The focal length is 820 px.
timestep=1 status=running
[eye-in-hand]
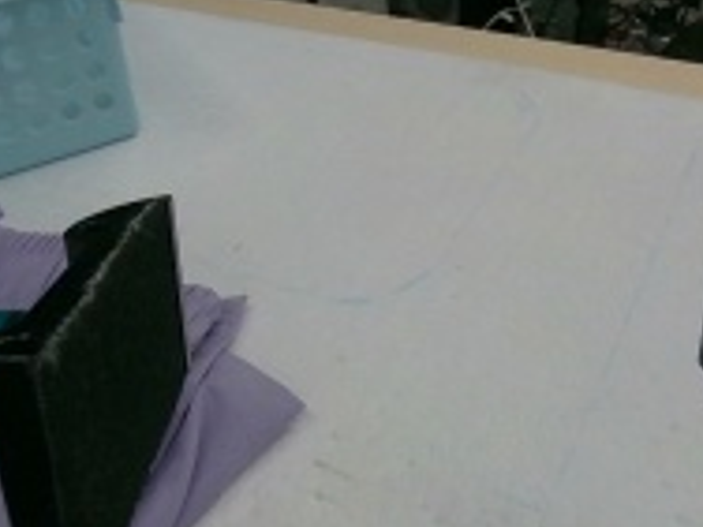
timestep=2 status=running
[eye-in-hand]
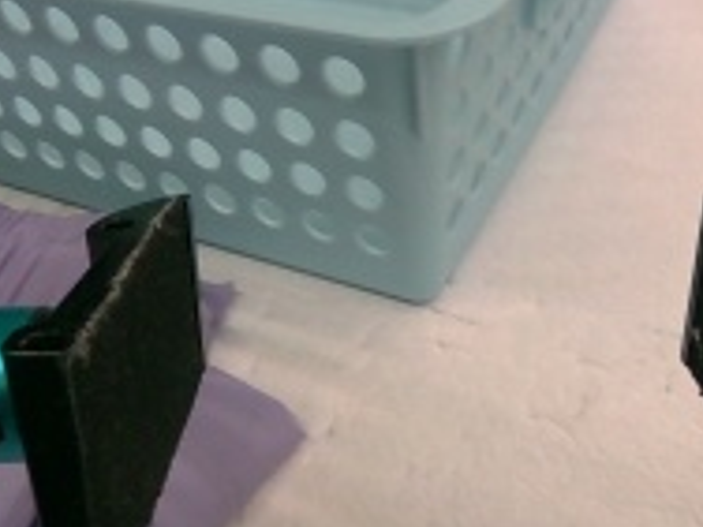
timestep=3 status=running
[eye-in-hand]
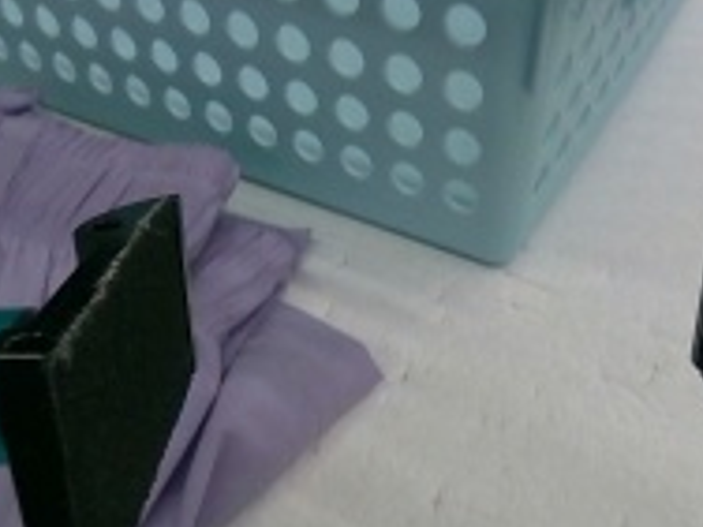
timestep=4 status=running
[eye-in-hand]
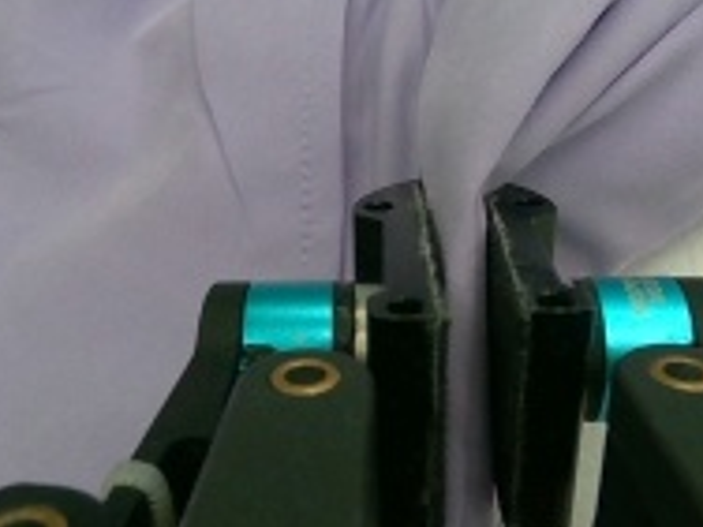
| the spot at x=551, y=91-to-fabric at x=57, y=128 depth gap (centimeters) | 3.9 |
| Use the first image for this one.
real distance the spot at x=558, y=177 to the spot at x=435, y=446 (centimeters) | 15.3 |
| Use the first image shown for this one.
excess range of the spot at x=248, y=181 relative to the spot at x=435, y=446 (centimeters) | 12.0 |
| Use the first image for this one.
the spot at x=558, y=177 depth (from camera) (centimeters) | 34.3 |
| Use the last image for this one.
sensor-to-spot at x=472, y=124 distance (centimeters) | 10.4 |
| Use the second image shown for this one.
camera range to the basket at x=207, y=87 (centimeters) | 18.5 |
